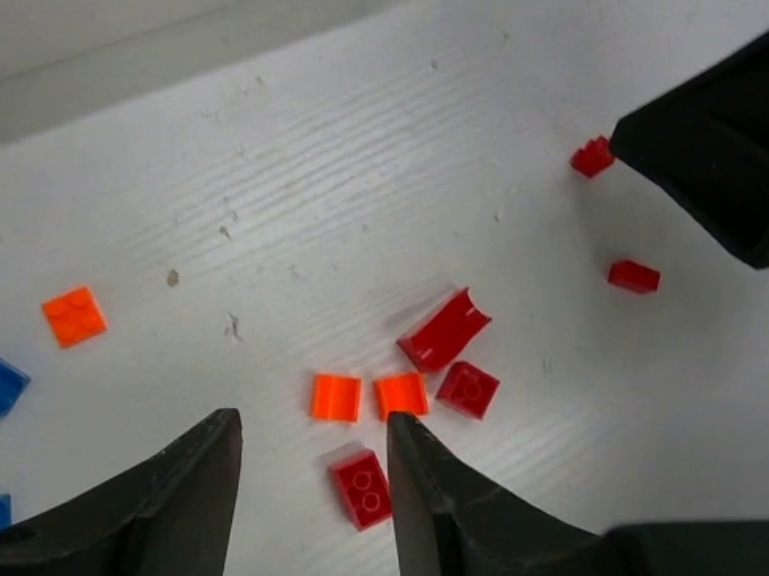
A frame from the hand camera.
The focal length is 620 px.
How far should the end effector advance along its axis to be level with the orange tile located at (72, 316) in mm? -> about 59 mm
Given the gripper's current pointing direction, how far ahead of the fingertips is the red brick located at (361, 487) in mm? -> about 18 mm
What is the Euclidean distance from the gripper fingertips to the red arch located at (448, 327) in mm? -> about 87 mm
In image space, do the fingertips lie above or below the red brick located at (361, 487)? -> above
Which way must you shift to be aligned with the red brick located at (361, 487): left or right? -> right
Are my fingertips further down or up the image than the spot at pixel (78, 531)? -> up
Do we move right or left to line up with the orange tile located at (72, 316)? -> left
